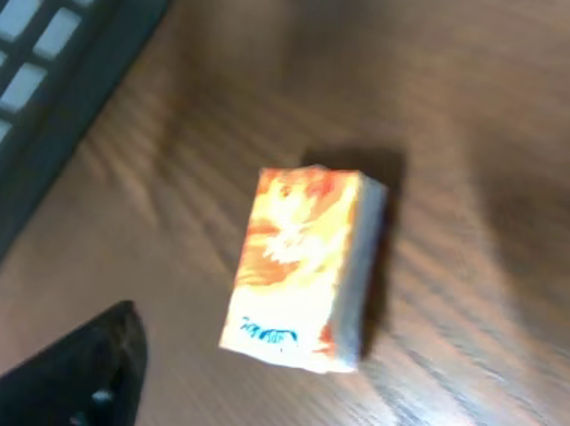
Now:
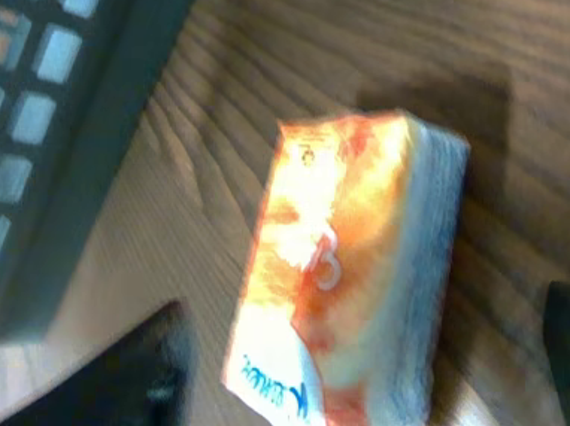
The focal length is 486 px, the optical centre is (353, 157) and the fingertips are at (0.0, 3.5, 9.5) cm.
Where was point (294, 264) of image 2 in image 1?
[278, 259]
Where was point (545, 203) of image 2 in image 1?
[426, 225]
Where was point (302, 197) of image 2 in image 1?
[280, 217]
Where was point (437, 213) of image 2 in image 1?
[370, 230]
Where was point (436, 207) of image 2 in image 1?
[370, 226]
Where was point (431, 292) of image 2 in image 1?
[364, 276]
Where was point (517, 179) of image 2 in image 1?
[411, 211]
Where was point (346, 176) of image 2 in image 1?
[316, 204]
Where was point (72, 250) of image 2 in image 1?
out of view
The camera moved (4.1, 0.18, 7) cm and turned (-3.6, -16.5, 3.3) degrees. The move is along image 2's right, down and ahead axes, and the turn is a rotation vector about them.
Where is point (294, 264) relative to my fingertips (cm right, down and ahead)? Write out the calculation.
In image 1: (278, 259)
Lens distortion: small
Corrected for the turn = (278, 259) rotated by (3.6, 16.5, -3.3) degrees = (424, 227)
Disparity in x = 424 − 294 = 130 px
Pixels from centre = 424 − 353 = 71 px
Depth = (focal length × move right − pixels from centre × move ahead) / disparity = (486 × 4.1 − 71 × 7) / 130 = (1992.6 − 497) / 130 = 1495.6 / 130 = 11.5 cm
Right of the camera = (x − centre x) × depth / focal length = (294 − 353) × 11.5 / 486 = -1.4 cm
Down from the camera = (y − centre y) × depth / focal length = (264 − 157) × 11.5 / 486 = 2.5 cm
Offset = (right, down, depth) − fingertips = (-1.4, 2.5, 11.5) − (0.0, 3.5, 9.5) = (-1.4, -1.0, 2.0) cm
Between the fingers? no
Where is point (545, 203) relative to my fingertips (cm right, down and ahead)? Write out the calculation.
In image 1: (426, 225)
Lens distortion: small
Corrected for the turn = (426, 225) rotated by (3.6, 16.5, -3.3) degrees = (582, 190)
Disparity in x = 582 − 545 = 37 px
Pixels from centre = 582 − 353 = 229 px
Depth = (focal length × move right − pixels from centre × move ahead) / disparity = (486 × 4.1 − 229 × 7) / 37 = (1992.6 − 1603) / 37 = 389.6 / 37 = 10.5 cm
Right of the camera = (x − centre x) × depth / focal length = (545 − 353) × 10.5 / 486 = 4.1 cm
Down from the camera = (y − centre y) × depth / focal length = (203 − 157) × 10.5 / 486 = 1.0 cm
Offset = (right, down, depth) − fingertips = (4.1, 1.0, 10.5) − (0.0, 3.5, 9.5) = (4.1, -2.5, 1.0) cm
Between the fingers? no
